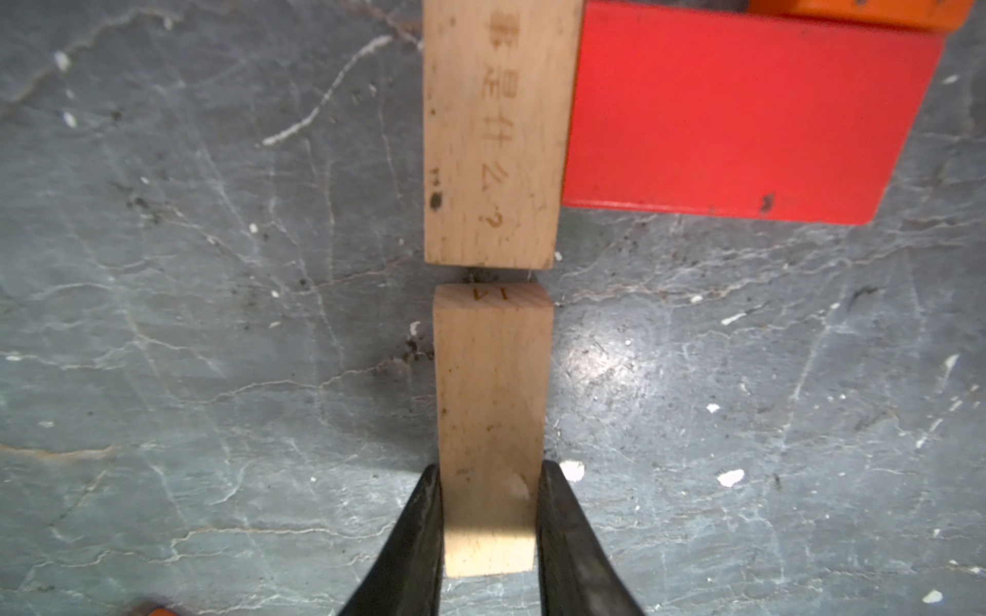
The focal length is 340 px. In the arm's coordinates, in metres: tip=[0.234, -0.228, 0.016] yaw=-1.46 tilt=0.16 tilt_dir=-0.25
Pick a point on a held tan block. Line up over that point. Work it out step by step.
Held tan block: at (491, 395)
Spot straight below the gripper: (492, 489)
Error right in the image ≈ -0.001 m
Error up in the image ≈ 0.034 m
Image right, in the arm's axes = (cos(yaw), sin(yaw)) = (cos(-1.46), sin(-1.46)) = (0.111, -0.994)
Image up, in the arm's axes = (-sin(yaw), cos(yaw)) = (0.994, 0.111)
Move = error right · image right + error up · image up = -0.001 · (0.111, -0.994) + 0.034 · (0.994, 0.111) = (0.034, 0.005) m
Target = tip + move = (0.234, -0.228) + (0.034, 0.005) = (0.268, -0.223) m
Length of the move = √(0.034² + 0.005²) = 0.034 m
Lined up before the move (within 0.02 m)? 0.034 ≥ 0.02, so no
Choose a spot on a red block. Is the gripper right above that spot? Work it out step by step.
Red block: at (736, 117)
Spot straight below the gripper: (492, 489)
Error right in the image ≈ 0.041 m
Error up in the image ≈ 0.086 m
Image right, in the arm's axes = (cos(yaw), sin(yaw)) = (cos(-1.46), sin(-1.46)) = (0.111, -0.994)
Image up, in the arm's axes = (-sin(yaw), cos(yaw)) = (0.994, 0.111)
Move = error right · image right + error up · image up = 0.041 · (0.111, -0.994) + 0.086 · (0.994, 0.111) = (0.090, -0.031) m
Target = tip + move = (0.234, -0.228) + (0.090, -0.031) = (0.324, -0.259) m
Length of the move = √(0.090² + (-0.031)²) = 0.095 m
Lined up (within 0.02 m)? 0.095 ≥ 0.02, so no
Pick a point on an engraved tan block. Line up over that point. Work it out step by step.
Engraved tan block: at (494, 132)
Spot straight below the gripper: (492, 489)
Error right in the image ≈ -0.001 m
Error up in the image ≈ 0.084 m
Image right, in the arm's axes = (cos(yaw), sin(yaw)) = (cos(-1.46), sin(-1.46)) = (0.111, -0.994)
Image up, in the arm's axes = (-sin(yaw), cos(yaw)) = (0.994, 0.111)
Move = error right · image right + error up · image up = -0.001 · (0.111, -0.994) + 0.084 · (0.994, 0.111) = (0.083, 0.010) m
Target = tip + move = (0.234, -0.228) + (0.083, 0.010) = (0.317, -0.218) m
Length of the move = √(0.083² + 0.010²) = 0.084 m
Lined up before the move (within 0.02 m)? 0.084 ≥ 0.02, so no
